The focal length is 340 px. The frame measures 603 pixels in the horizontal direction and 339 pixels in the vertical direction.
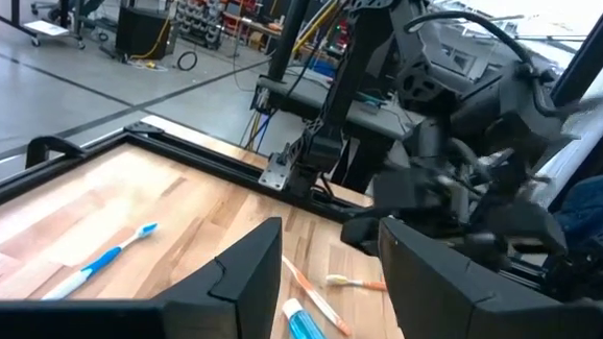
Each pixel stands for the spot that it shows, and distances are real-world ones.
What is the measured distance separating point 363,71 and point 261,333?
552 mm

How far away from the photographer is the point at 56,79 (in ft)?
9.16

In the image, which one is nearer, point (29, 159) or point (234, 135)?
point (29, 159)

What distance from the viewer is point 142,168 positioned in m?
0.61

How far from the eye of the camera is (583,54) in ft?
1.76

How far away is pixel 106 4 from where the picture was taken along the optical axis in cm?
440.8

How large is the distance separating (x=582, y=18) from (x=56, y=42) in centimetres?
602.5

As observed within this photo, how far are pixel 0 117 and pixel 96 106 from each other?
0.65 m

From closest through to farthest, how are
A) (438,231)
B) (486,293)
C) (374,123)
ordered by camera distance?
(486,293), (438,231), (374,123)

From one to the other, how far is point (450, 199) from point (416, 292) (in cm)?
22.9

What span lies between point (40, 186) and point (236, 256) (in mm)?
542

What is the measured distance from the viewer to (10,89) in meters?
2.40

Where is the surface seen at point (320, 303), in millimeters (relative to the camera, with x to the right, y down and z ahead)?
(27, 185, 465)

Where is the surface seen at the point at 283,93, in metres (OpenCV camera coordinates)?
(-0.052, -0.216, 0.961)

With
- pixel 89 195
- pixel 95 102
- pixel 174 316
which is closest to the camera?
pixel 174 316

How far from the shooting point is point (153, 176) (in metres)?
0.60

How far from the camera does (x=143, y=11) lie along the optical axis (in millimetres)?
3706

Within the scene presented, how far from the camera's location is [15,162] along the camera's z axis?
1.75 meters

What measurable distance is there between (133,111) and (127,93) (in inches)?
15.29

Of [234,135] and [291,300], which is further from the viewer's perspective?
[234,135]

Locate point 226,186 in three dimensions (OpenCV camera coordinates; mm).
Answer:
(-147, 33, 664)

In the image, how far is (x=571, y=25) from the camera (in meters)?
4.11

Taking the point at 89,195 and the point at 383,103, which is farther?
the point at 383,103
